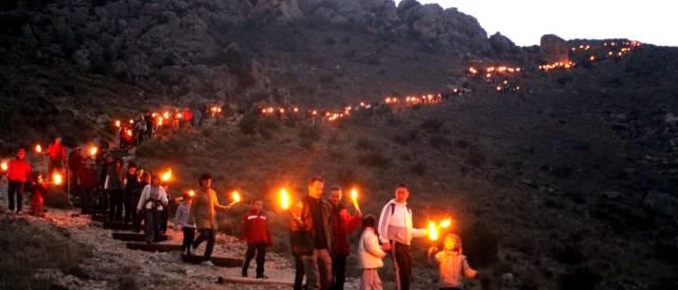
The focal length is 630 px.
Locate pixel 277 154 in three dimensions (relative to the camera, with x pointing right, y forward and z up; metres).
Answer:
(-3.80, 38.81, -0.57)

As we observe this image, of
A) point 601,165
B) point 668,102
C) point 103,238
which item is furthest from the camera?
point 668,102

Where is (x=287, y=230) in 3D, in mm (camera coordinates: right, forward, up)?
(-1789, 22031, -3012)

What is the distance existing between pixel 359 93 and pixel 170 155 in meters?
44.0

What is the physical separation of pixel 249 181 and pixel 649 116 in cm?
4812

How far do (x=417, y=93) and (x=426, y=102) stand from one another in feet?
23.9

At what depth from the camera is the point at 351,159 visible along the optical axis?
40.9 metres

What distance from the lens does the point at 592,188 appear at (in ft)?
142

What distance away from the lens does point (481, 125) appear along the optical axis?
60531mm

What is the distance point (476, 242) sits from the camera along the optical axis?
73.2ft

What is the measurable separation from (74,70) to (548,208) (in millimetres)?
38399

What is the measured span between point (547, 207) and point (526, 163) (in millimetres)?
13038

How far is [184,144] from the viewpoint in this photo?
3547 centimetres

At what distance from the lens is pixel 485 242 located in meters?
22.5

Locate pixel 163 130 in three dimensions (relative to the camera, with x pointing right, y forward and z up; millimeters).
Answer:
(-10704, 38375, 888)

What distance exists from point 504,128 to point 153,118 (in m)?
34.5

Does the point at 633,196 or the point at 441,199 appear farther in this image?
the point at 633,196

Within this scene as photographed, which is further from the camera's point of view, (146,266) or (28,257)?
(146,266)

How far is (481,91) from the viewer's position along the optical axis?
76000mm

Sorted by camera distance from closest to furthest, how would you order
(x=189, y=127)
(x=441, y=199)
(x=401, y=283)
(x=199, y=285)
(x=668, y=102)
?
(x=401, y=283), (x=199, y=285), (x=441, y=199), (x=189, y=127), (x=668, y=102)

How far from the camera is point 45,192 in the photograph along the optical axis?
20438 millimetres

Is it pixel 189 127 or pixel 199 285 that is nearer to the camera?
pixel 199 285

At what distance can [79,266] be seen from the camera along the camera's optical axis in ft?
36.5
